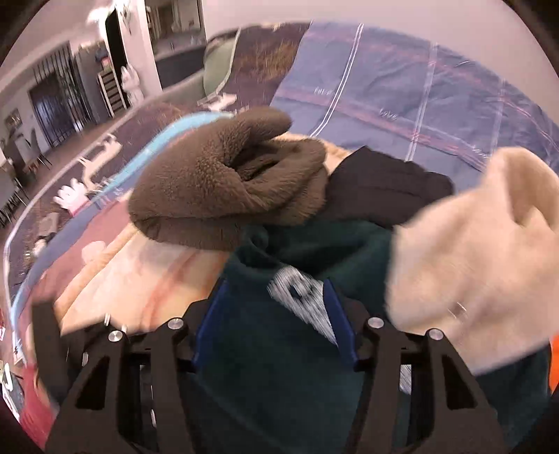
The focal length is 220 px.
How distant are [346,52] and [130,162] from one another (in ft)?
2.738

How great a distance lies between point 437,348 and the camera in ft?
0.172

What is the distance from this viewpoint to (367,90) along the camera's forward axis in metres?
0.593

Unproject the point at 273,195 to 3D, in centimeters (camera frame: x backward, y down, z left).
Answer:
(-21.2, -3.2, 0.3)

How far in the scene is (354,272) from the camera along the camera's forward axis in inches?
6.66

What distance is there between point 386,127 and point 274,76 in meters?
0.515

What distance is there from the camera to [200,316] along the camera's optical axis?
8.4cm

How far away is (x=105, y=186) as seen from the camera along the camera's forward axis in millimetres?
434

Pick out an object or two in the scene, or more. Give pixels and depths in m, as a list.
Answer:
- black garment (380,184): 0.260 m

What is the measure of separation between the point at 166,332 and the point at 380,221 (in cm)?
21.0

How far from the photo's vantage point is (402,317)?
5.62 inches

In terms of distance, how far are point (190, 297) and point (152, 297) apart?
5.9cm

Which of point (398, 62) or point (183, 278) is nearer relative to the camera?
point (183, 278)

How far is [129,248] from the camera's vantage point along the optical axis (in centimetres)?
30.4

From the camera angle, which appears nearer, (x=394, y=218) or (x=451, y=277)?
(x=451, y=277)

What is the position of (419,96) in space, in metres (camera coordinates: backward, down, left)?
(-0.508, -0.448, -0.488)

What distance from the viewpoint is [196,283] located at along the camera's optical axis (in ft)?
0.806

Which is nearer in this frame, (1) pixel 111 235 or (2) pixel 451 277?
(2) pixel 451 277
